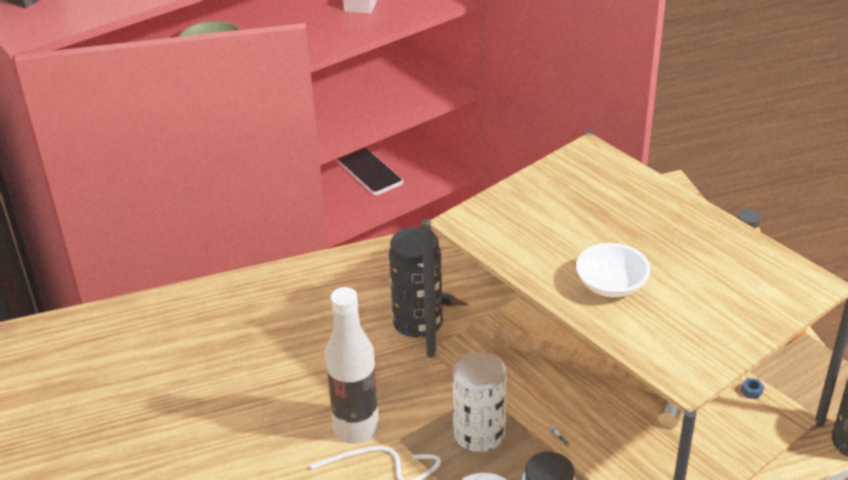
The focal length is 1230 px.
How far does the camera sit from the bottle at (351,373)?
[A] 2.5 metres [B] 1.5 metres [C] 0.5 metres [D] 0.9 metres
[B] 1.5 metres
Is the can at (479,401) more than 0.034 metres wide, edge to edge?
[A] Yes [B] No
[A] Yes
Exceeds 0.1 metres in width: the bottle at (351,373)?
[A] Yes [B] No
[B] No
